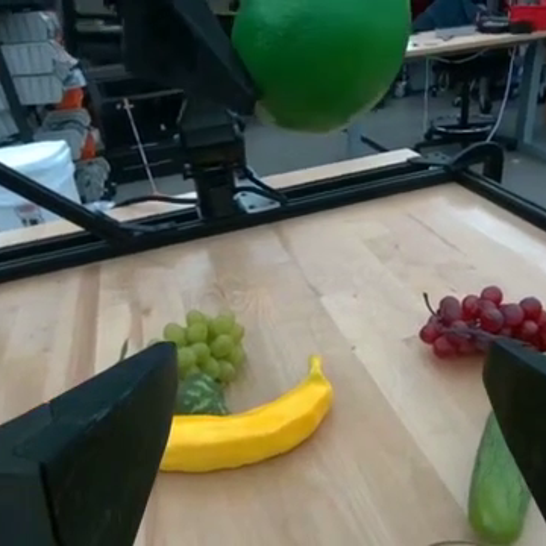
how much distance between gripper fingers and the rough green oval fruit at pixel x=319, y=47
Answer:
4.9in.
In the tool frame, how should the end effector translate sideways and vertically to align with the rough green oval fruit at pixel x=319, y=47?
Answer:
0.1in to the right / 2.8in up.
